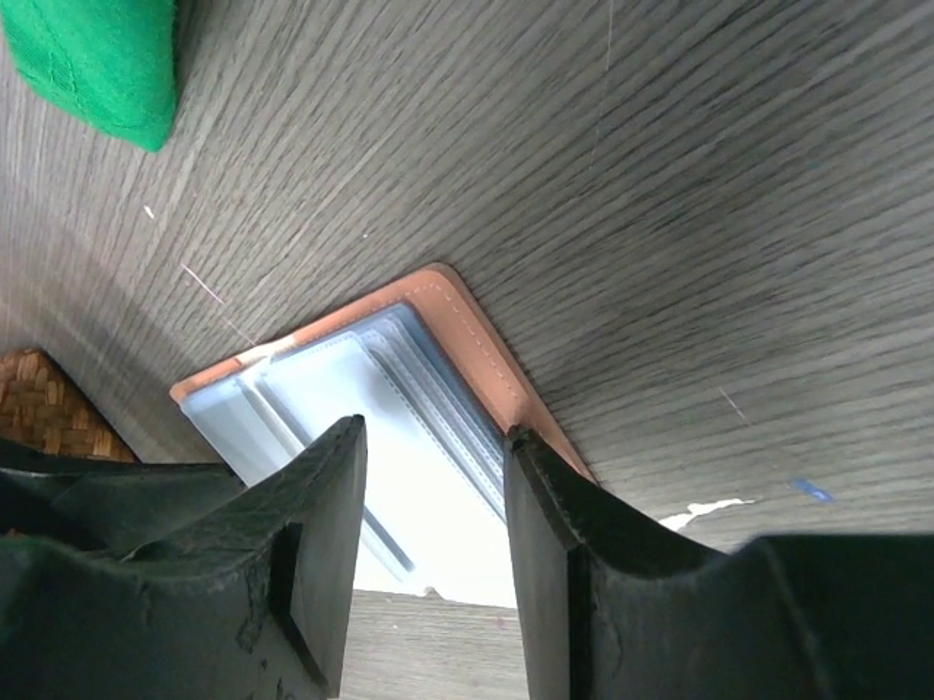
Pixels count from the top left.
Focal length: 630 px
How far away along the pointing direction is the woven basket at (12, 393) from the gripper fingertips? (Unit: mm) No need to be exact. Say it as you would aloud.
Ninety-four millimetres

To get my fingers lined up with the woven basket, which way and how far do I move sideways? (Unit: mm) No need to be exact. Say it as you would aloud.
One hundred ninety-nine millimetres left

